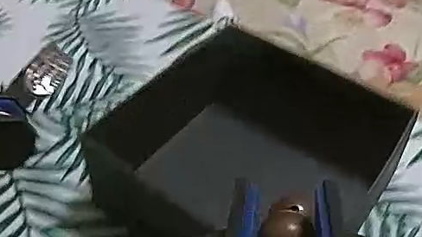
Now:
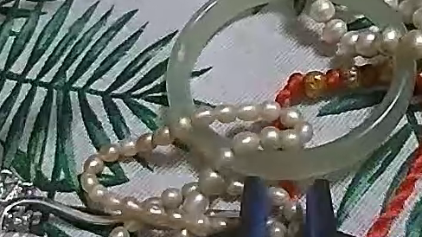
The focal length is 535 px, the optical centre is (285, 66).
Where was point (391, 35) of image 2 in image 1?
out of view
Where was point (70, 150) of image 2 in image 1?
out of view
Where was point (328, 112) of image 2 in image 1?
out of view
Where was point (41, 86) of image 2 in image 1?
out of view
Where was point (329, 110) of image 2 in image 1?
out of view
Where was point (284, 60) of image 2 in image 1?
out of view
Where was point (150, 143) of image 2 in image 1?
out of view
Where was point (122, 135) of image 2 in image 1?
out of view
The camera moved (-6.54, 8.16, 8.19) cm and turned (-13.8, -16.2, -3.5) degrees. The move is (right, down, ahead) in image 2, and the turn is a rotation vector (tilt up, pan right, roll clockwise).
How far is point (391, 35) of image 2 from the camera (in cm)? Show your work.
In image 1: out of view, so can't triangulate
Depth ≈ 14.8 cm
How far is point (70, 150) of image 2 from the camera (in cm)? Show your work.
In image 1: out of view, so can't triangulate
Depth ≈ 14.5 cm
